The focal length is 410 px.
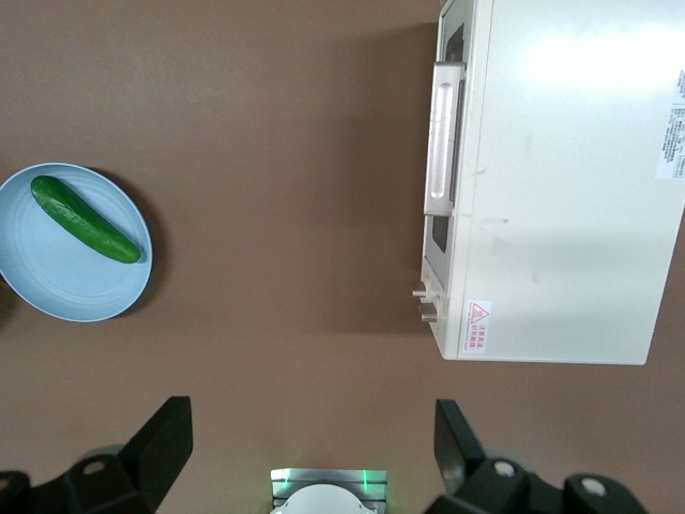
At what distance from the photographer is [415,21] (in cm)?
51.1

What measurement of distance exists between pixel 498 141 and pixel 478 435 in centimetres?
51.8

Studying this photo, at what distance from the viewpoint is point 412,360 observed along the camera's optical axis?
2.103ft

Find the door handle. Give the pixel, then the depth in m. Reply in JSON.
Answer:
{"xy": [439, 139], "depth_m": 0.371}

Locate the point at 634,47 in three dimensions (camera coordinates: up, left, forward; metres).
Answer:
(0.170, -0.231, 0.330)

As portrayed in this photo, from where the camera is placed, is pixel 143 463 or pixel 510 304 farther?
pixel 510 304

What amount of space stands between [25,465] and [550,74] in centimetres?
95.0

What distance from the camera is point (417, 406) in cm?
66.4

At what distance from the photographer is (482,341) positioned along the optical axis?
40.4 cm

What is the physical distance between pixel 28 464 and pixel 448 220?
0.808m

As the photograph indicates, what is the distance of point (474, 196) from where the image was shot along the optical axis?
14.40 inches

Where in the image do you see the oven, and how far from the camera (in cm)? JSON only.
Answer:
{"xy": [562, 181], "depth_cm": 36.0}

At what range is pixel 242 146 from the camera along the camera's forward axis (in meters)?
0.553

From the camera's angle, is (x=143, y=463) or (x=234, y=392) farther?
(x=234, y=392)

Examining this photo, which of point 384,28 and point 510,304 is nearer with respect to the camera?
point 510,304

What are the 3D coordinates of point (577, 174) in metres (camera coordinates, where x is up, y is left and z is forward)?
(0.073, -0.201, 0.358)

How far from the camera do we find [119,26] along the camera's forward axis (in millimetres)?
514

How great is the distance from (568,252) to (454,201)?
116 millimetres

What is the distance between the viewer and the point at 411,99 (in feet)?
1.756
